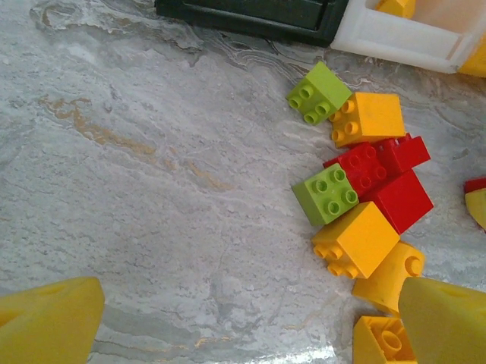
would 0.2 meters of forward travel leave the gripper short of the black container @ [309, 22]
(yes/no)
No
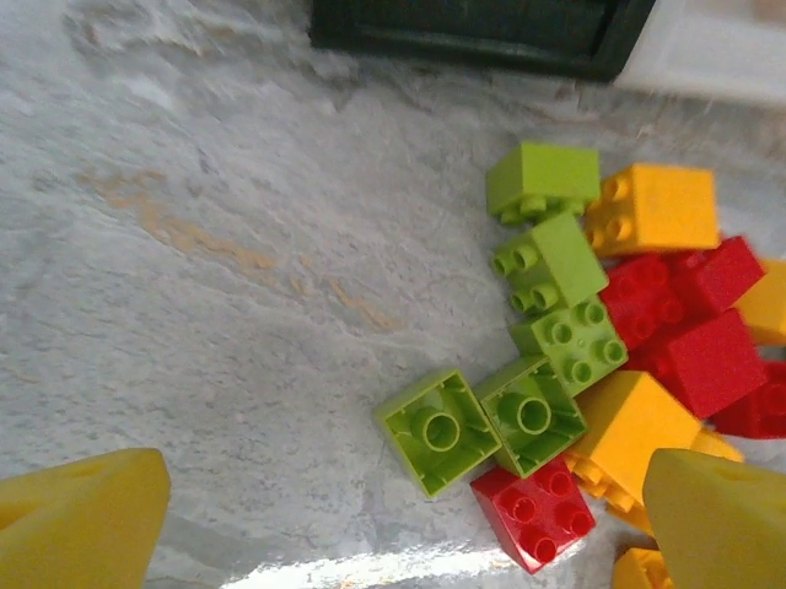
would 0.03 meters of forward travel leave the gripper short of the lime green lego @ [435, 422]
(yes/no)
Yes
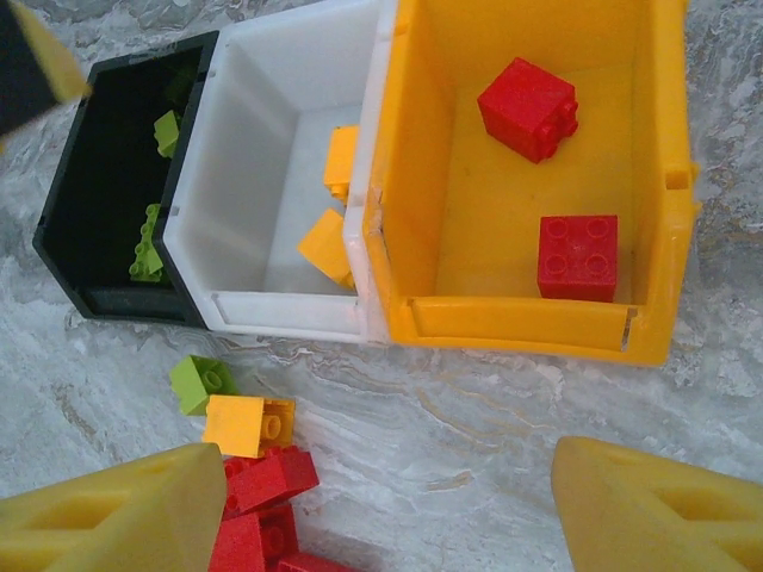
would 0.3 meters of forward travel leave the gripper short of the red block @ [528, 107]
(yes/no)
No
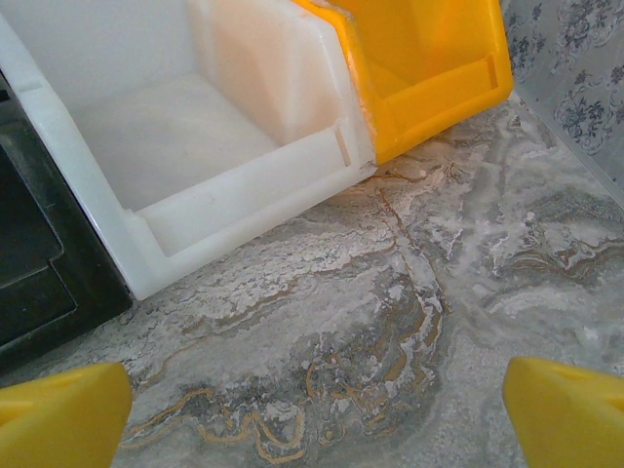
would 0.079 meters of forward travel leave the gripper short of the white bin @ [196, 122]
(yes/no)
Yes
